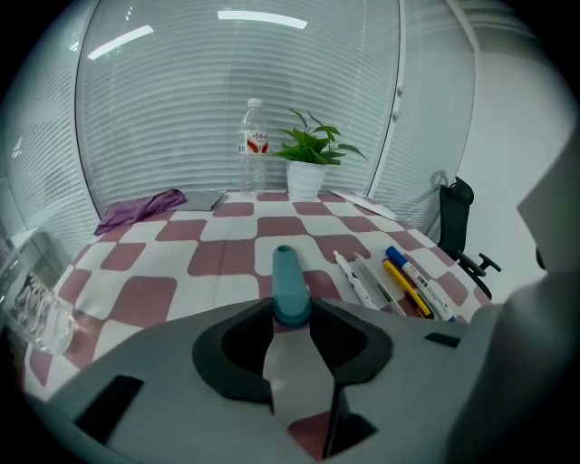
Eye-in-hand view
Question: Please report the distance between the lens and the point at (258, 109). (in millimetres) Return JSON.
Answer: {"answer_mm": 235}

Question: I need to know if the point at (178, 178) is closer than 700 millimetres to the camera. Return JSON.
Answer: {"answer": true}

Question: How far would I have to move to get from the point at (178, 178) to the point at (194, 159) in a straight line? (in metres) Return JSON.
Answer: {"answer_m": 0.076}

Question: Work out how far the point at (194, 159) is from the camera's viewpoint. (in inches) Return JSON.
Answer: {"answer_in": 12.6}

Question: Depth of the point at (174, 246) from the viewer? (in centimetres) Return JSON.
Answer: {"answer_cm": 16.8}

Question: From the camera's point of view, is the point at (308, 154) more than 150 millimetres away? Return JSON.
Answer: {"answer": true}

